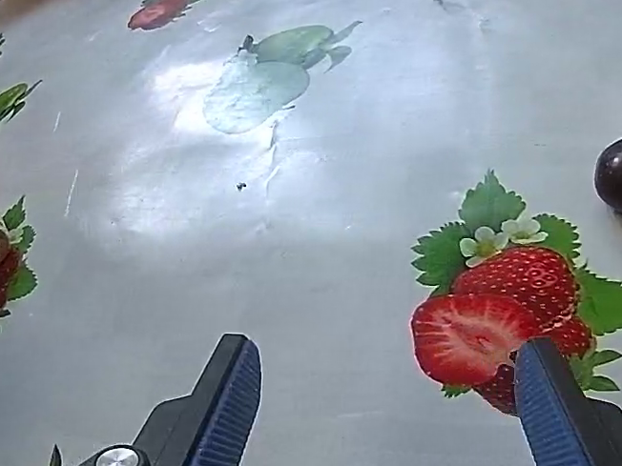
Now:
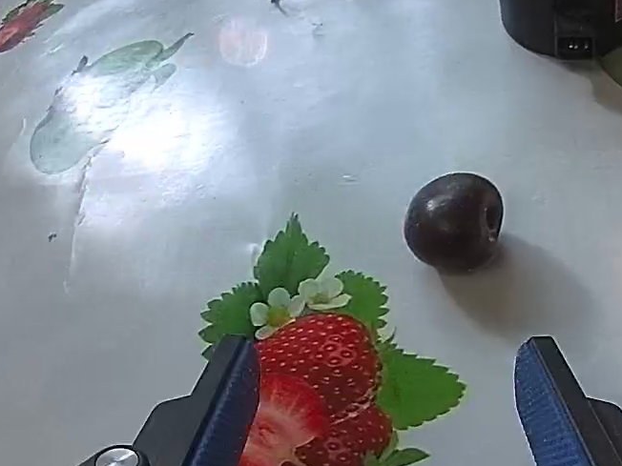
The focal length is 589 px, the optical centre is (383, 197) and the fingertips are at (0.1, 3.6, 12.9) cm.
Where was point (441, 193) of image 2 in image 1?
out of view
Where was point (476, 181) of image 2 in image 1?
out of view
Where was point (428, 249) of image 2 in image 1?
[614, 194]
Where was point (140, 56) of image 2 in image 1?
[310, 38]
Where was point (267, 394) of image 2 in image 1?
[481, 312]
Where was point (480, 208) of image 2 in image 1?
out of view
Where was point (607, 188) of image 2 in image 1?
out of view
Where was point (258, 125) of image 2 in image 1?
[443, 99]
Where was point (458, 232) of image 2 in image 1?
out of view
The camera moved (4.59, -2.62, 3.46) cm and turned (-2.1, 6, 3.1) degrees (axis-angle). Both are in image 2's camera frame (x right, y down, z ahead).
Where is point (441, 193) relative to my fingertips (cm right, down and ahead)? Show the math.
Same point in image 1: out of view, so can't triangulate
Estimated depth ≈ 15.9 cm
Right of the camera = (x - centre x) × depth / focal length = (441 - 383) × 15.9 / 589 = 1.6 cm
Down from the camera = (y - centre y) × depth / focal length = (193 - 197) × 15.9 / 589 = -0.1 cm
From the fingertips = (right, down, depth) - fingertips = (1.6, -0.1, 15.9) - (0.1, 3.6, 12.9) = (1.5, -3.7, 3.0) cm
Between the fingers? no
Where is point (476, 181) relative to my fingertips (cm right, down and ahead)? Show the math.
Same point in image 1: out of view, so can't triangulate
Estimated depth ≈ 15.9 cm
Right of the camera = (x - centre x) × depth / focal length = (476 - 383) × 15.9 / 589 = 2.5 cm
Down from the camera = (y - centre y) × depth / focal length = (181 - 197) × 15.9 / 589 = -0.4 cm
From the fingertips = (right, down, depth) - fingertips = (2.5, -0.4, 15.9) - (0.1, 3.6, 12.9) = (2.4, -4.0, 3.0) cm
Between the fingers? no
